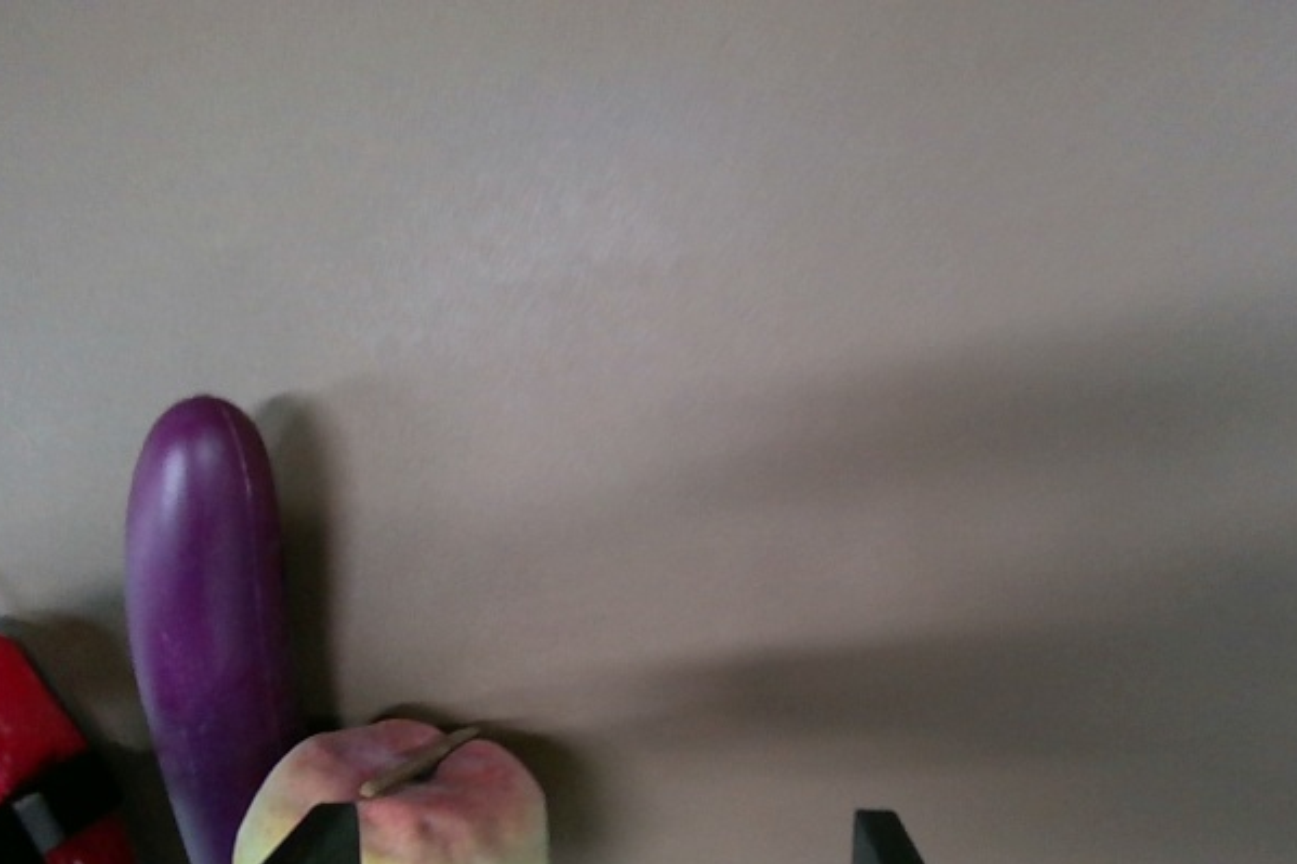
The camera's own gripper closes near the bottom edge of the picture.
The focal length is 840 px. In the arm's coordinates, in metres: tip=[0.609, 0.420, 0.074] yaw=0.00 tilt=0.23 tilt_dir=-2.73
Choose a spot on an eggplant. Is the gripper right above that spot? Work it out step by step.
Eggplant: at (202, 540)
Going straight down, the gripper lands at: (682, 681)
Error right in the picture ≈ -0.117 m
Error up in the picture ≈ 0.045 m
Picture right, in the arm's axes = (cos(yaw), sin(yaw)) = (cos(0.00), sin(0.00)) = (1.000, 0.000)
Picture up, in the arm's axes = (-sin(yaw), cos(yaw)) = (0.000, 1.000)
Move = error right * picture right + error up * picture up = -0.117 * (1.000, 0.000) + 0.045 * (0.000, 1.000) = (-0.117, 0.045) m
New position = tip + move = (0.609, 0.420) + (-0.117, 0.045) = (0.492, 0.465) m
Length of the move = sqrt((-0.117)^2 + 0.045^2) = 0.125 m
Lined up (within 0.02 m)? 0.125 >= 0.02, so no
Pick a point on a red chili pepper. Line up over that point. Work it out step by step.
Red chili pepper: at (24, 735)
Going straight down, the gripper lands at: (682, 681)
Error right in the picture ≈ -0.208 m
Error up in the picture ≈ -0.025 m
Picture right, in the arm's axes = (cos(yaw), sin(yaw)) = (cos(0.00), sin(0.00)) = (1.000, 0.000)
Picture up, in the arm's axes = (-sin(yaw), cos(yaw)) = (0.000, 1.000)
Move = error right * picture right + error up * picture up = -0.208 * (1.000, 0.000) + (-0.025) * (0.000, 1.000) = (-0.208, -0.025) m
New position = tip + move = (0.609, 0.420) + (-0.208, -0.025) = (0.401, 0.395) m
Length of the move = sqrt((-0.208)^2 + (-0.025)^2) = 0.209 m
Lined up to begin with (within 0.02 m)? 0.209 >= 0.02, so no
